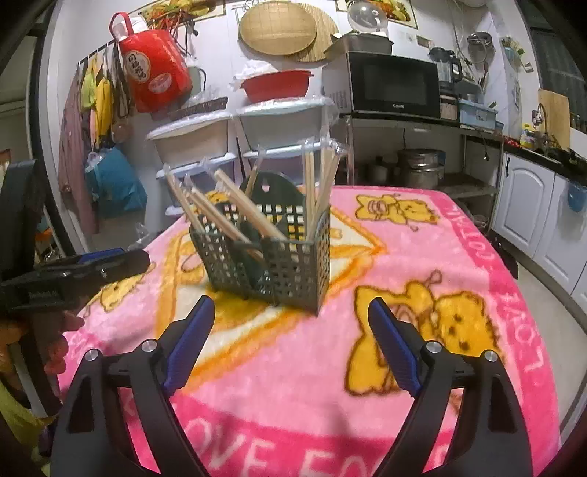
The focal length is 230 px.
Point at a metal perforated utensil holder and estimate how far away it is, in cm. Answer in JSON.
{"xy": [292, 275], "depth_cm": 25.8}
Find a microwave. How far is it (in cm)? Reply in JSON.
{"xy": [371, 83], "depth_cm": 65.1}
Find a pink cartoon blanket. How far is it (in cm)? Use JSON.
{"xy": [288, 391], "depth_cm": 18.9}
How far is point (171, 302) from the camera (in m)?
0.316
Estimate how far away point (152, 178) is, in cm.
101.3
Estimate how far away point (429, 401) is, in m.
0.046
